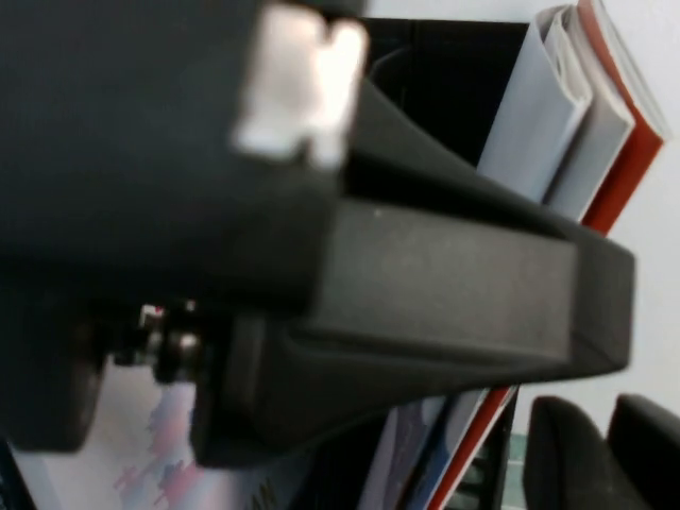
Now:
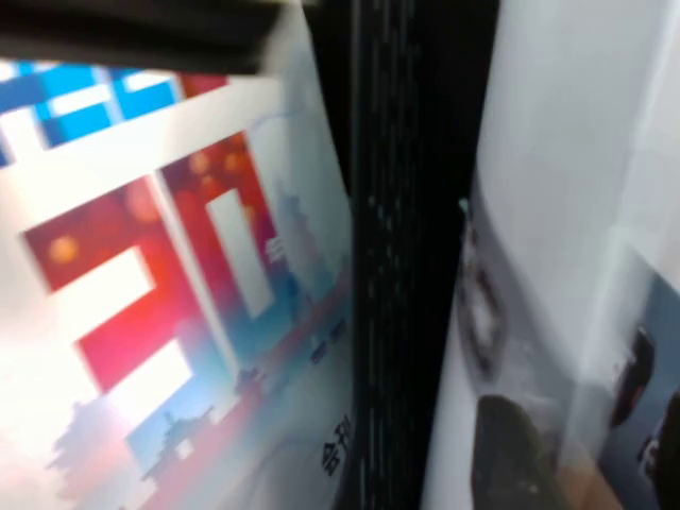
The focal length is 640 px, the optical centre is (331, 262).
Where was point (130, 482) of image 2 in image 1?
[181, 439]
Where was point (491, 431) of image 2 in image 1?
on the gripper
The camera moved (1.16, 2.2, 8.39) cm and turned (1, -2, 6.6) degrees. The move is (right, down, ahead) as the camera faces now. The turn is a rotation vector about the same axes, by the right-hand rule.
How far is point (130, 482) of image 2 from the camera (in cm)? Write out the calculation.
Match in image 1: (181, 439)
Lens distortion: small
With the camera's turn undone = (181, 439) rotated by (-1, 2, -6.6) degrees = (225, 465)
Shift in x = 225 - 130 = 95 px
Pixels from centre = 225 - 331 = -106 px
Depth = (focal length * move right - pixels from centre * move ahead) / shift = (640 * 1.16 - (-106) * 8.39) / 95 = (742.4 - (-889.34)) / 95 = 1631.74 / 95 = 17.2 cm
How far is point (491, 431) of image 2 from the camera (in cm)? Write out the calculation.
Match in image 1: it moves with the camera, so can't triangulate
Depth ≈ 9.8 cm
